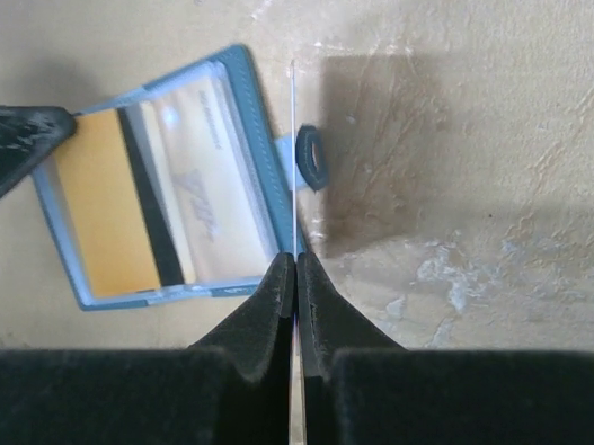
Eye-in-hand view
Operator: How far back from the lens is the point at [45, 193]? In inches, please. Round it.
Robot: 11 inches
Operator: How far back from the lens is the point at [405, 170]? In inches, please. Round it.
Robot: 7 inches
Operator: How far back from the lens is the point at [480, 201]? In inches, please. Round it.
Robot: 6 inches
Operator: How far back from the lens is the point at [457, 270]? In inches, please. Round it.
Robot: 7 inches
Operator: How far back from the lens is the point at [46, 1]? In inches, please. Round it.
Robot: 9 inches
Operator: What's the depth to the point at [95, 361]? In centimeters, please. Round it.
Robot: 3 centimeters
